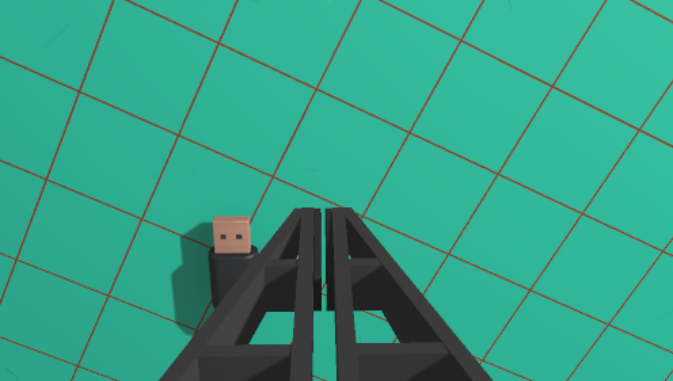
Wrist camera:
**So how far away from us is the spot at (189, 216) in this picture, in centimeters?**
23.9 cm

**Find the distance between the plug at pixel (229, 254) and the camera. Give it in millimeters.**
236 mm

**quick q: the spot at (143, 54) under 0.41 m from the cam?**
Yes

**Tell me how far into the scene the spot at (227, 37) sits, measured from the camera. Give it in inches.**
8.4 in

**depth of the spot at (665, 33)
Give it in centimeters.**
21.6 cm

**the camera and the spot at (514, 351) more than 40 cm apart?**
No

